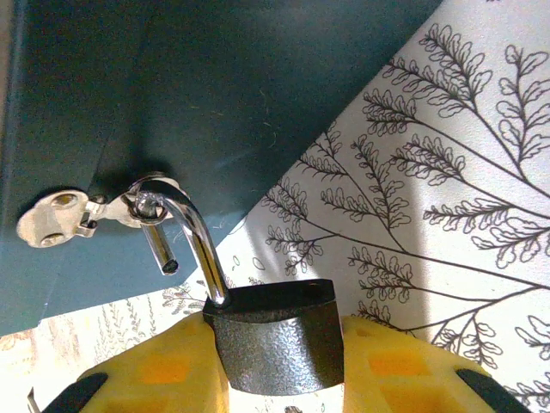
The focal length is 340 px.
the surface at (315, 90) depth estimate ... 83 millimeters
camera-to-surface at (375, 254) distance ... 90 millimeters
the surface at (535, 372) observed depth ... 66 millimeters
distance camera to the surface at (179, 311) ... 170 millimeters
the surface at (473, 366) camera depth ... 64 millimeters
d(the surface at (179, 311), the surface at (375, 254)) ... 118 millimeters
